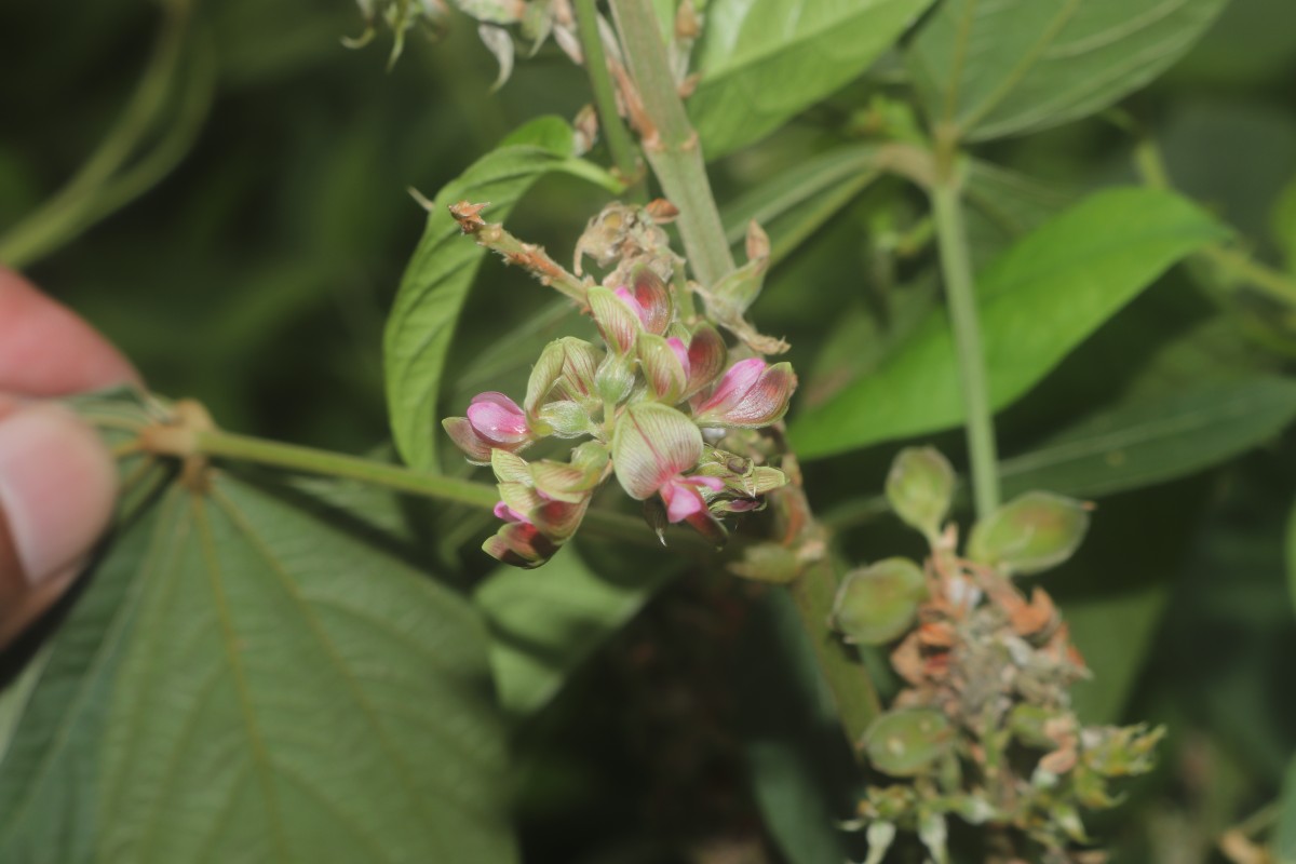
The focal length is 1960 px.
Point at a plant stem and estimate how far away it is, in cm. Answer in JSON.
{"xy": [966, 342], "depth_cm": 23.6}
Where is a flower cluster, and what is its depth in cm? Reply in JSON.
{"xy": [626, 420], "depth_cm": 17.5}
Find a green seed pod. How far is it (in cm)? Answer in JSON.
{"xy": [1029, 532], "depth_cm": 21.8}
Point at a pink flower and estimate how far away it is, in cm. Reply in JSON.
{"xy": [747, 395], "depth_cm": 18.2}
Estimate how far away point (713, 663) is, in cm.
28.4
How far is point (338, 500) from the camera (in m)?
0.268
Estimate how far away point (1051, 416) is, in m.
0.271
